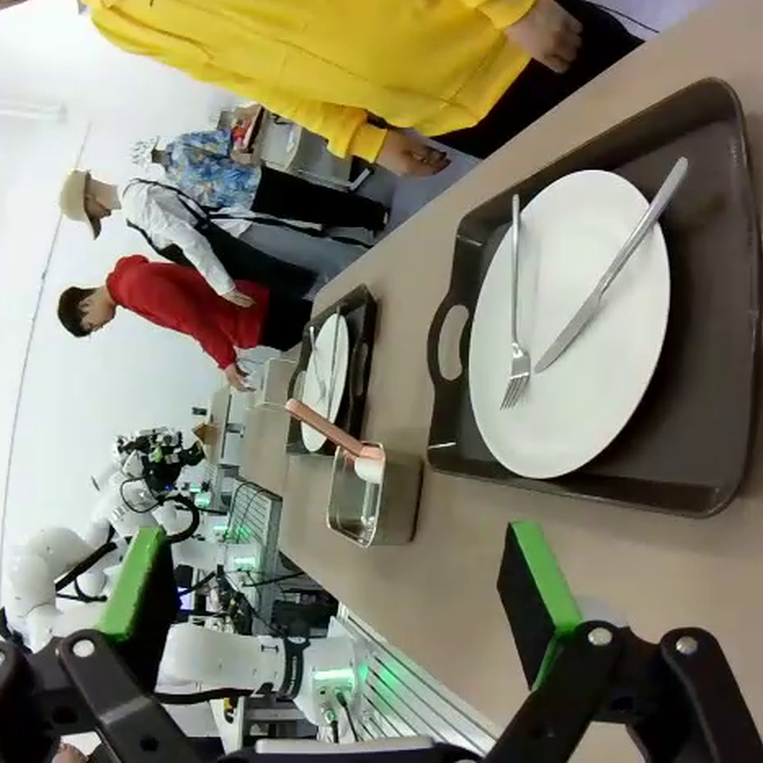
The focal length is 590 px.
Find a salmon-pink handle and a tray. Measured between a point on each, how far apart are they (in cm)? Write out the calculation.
Salmon-pink handle: at (294, 407), depth ~ 70.7 cm
Tray: at (677, 459), depth ~ 34.7 cm
Gap in the image plane ~ 28.1 cm
Depth gap = 70.7 - 34.7 = 36.0 cm
Straight-line distance = sqrt(gap in the image plane**2 + depth gap**2) = sqrt(28.1**2 + 36.0**2) = 45.7 cm
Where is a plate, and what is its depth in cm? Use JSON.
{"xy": [574, 407], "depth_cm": 43.7}
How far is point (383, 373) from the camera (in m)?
0.886
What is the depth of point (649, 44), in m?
0.414
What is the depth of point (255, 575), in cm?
212.2
